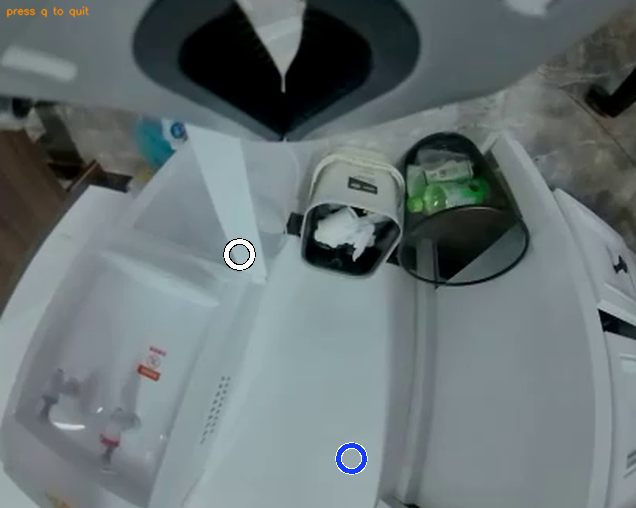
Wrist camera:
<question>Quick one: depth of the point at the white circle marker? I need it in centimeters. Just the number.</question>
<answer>28.5</answer>
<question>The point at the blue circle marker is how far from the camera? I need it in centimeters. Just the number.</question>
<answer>41.2</answer>
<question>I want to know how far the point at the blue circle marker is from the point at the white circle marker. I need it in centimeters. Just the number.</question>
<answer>49.3</answer>
